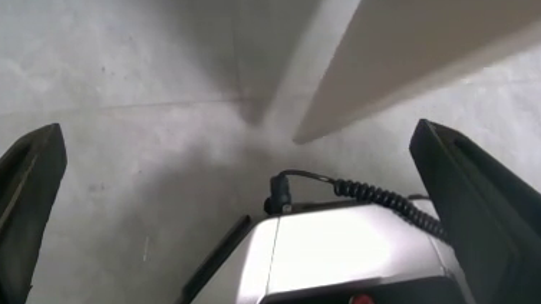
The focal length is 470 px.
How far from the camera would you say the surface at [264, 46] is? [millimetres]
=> 862
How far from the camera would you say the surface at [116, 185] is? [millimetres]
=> 749
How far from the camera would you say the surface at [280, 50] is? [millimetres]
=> 869
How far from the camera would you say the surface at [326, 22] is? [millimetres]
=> 904
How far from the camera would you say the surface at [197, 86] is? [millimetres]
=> 814
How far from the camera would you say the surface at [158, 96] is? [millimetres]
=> 792
